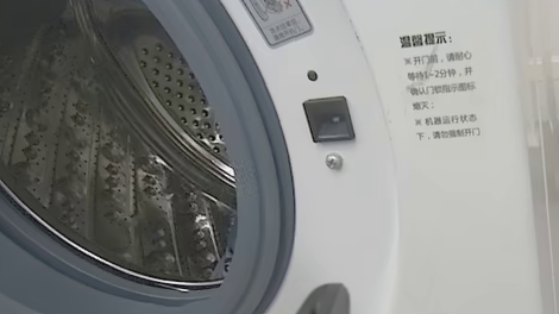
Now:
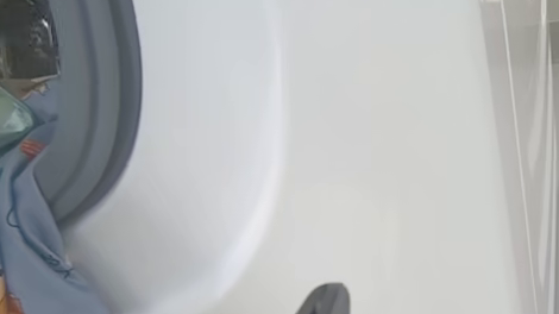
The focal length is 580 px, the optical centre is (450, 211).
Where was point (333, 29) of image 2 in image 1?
[436, 250]
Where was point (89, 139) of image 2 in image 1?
[243, 297]
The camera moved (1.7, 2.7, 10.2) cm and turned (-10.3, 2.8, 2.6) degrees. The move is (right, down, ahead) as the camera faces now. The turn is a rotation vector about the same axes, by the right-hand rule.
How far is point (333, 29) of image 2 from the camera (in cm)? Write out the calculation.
In image 1: (436, 250)
Lens distortion: small
Without the rotation = (436, 250) rotated by (10.3, -2.8, -2.6) degrees = (407, 147)
Parallax in y = 147 - 29 = 118 px
Pixels from centre = 147 - 211 = -64 px
Depth = (focal length * move down - pixels from centre * move ahead) / parallax = (580 * 2.7 - (-64) * 10.2) / 118 = (1566 - (-652.8)) / 118 = 2218.8 / 118 = 18.8 cm
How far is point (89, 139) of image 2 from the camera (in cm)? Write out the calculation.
In image 1: (243, 297)
Lens distortion: too large to triangulate
Depth: about 25.6 cm
